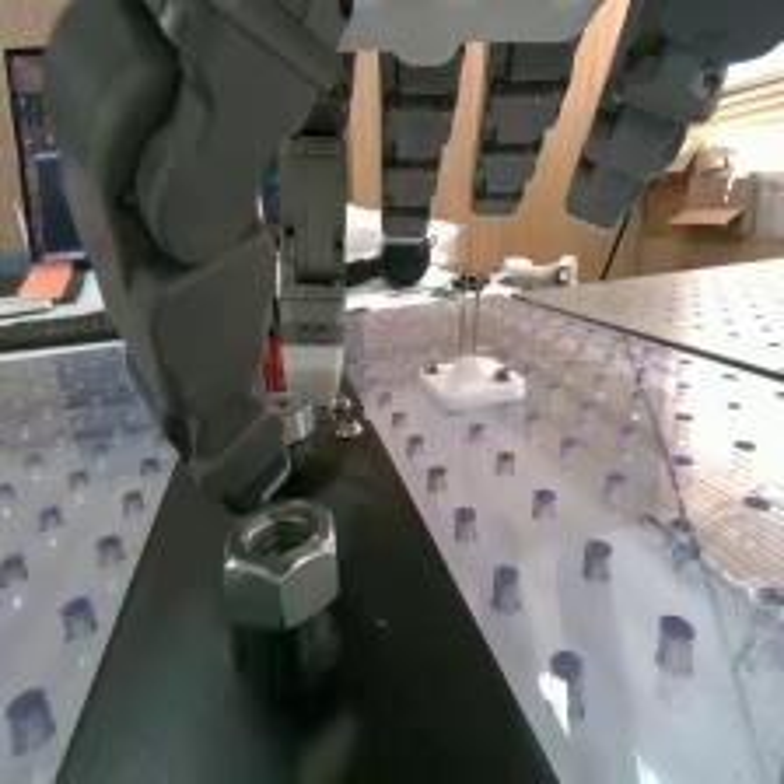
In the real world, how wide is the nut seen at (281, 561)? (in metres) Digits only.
0.018
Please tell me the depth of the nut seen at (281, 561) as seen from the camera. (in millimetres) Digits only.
77
